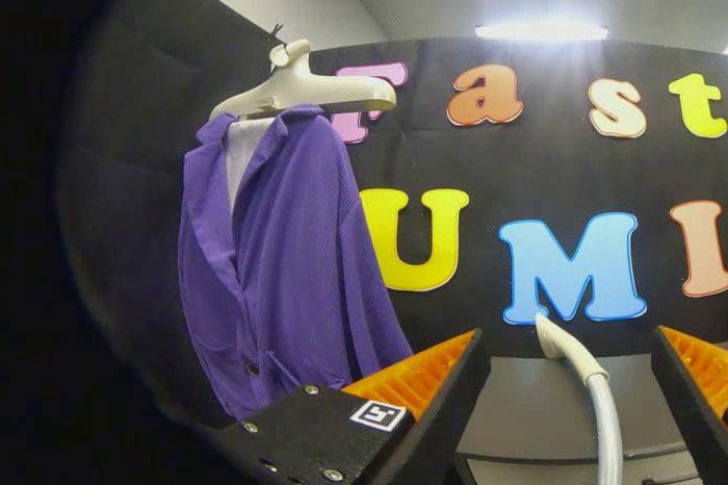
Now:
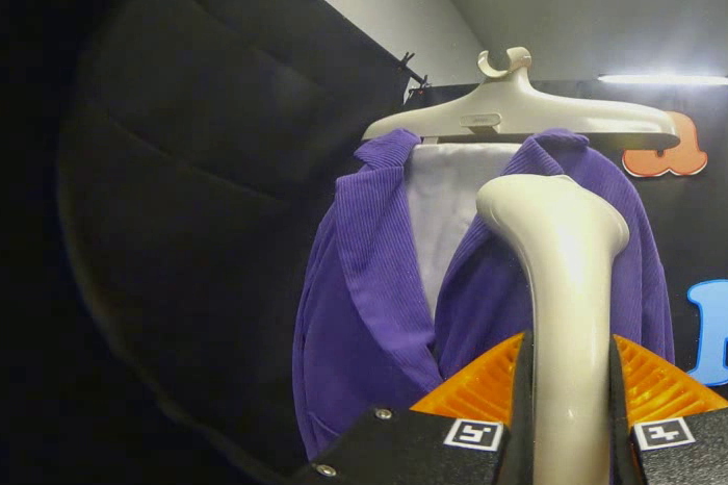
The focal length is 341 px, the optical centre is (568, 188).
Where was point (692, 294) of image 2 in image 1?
[503, 232]
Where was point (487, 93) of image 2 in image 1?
[276, 78]
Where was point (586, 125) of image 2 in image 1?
[321, 98]
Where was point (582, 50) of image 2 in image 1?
[458, 4]
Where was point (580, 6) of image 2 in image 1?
out of view
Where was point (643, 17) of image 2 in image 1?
out of view
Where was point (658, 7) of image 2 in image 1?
out of view
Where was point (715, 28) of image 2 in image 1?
out of view
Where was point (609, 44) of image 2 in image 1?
out of view
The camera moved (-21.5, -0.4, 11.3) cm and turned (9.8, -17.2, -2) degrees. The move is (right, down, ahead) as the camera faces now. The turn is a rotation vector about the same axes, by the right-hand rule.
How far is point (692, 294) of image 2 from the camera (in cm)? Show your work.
Same point in image 1: (503, 232)
Lens distortion: too large to triangulate
Depth ~ 71.5 cm
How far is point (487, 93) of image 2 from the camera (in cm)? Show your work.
Same point in image 1: (276, 78)
Lens distortion: too large to triangulate
Depth ~ 36.8 cm
